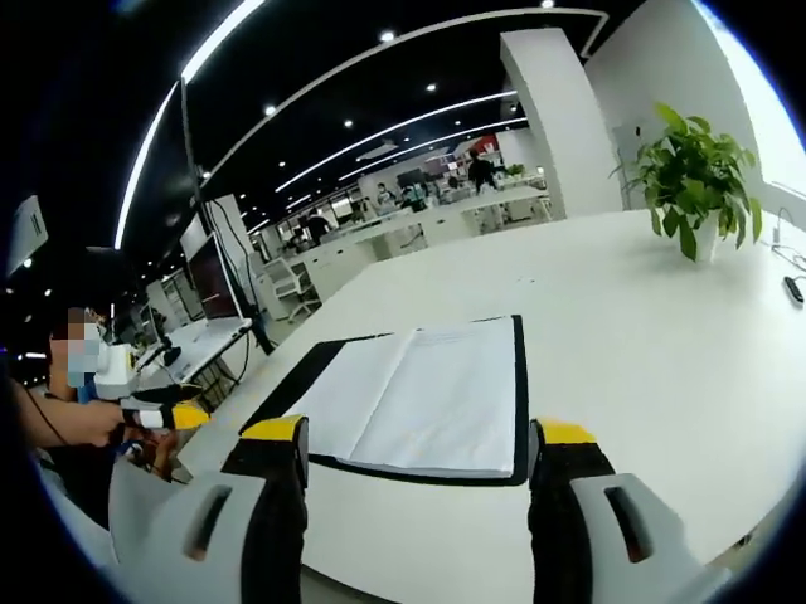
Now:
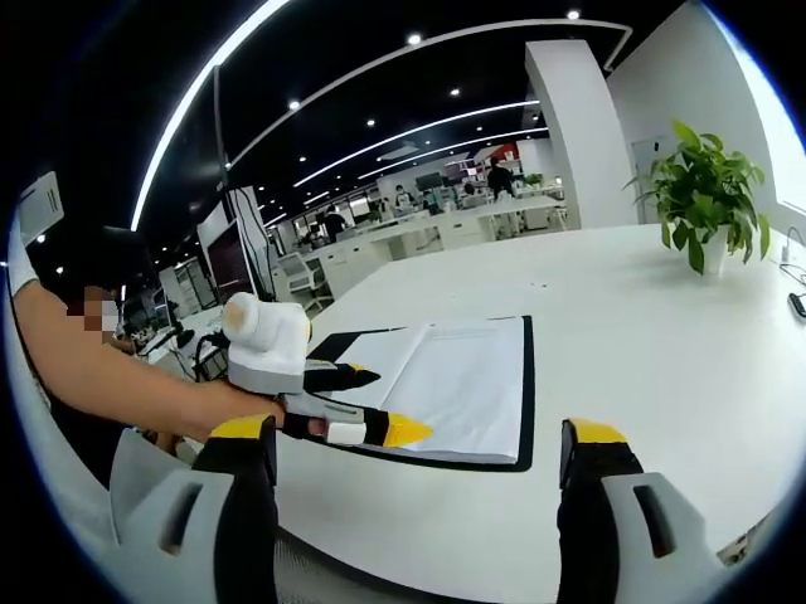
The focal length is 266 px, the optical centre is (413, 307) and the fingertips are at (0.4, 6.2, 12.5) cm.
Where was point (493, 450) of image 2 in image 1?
[488, 464]
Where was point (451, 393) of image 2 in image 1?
[442, 403]
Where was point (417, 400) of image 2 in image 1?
[407, 413]
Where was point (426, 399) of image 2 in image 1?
[416, 411]
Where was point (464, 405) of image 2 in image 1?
[455, 417]
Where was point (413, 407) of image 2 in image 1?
[403, 420]
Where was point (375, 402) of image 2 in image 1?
[363, 415]
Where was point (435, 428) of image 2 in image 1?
[426, 442]
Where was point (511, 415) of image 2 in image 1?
[505, 426]
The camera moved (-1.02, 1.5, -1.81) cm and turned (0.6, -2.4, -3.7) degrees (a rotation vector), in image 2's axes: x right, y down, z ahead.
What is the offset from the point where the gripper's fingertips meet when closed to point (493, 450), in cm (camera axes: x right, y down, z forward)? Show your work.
Match in image 1: (488, 464)
Lens distortion: too large to triangulate
Estimated depth ≈ 23.2 cm
Right of the camera ≈ 8.1 cm
Down from the camera ≈ 14.4 cm
From the fingertips = (right, down, depth) - fingertips = (8.1, 14.4, 23.2) - (0.4, 6.2, 12.5) = (7.7, 8.2, 10.7) cm
Would the fingertips close on that exact spot? no
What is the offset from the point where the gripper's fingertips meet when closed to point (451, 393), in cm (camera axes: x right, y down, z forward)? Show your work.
Match in image 1: (442, 403)
Lens distortion: too large to triangulate
Estimated depth ≈ 33.5 cm
Right of the camera ≈ 5.0 cm
Down from the camera ≈ 11.3 cm
From the fingertips = (right, down, depth) - fingertips = (5.0, 11.3, 33.5) - (0.4, 6.2, 12.5) = (4.6, 5.1, 21.0) cm
Would the fingertips close on that exact spot? no
